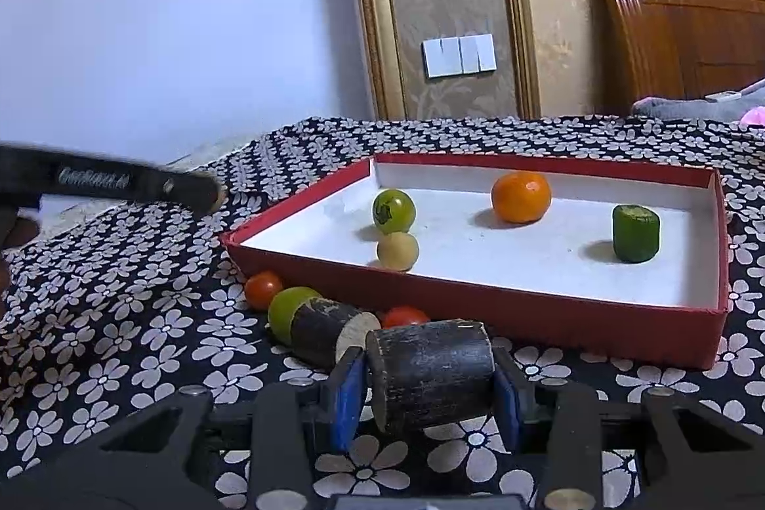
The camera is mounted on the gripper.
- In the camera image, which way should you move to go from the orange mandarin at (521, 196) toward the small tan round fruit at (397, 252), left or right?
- left
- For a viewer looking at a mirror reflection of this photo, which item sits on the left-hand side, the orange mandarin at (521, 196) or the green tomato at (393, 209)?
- the orange mandarin
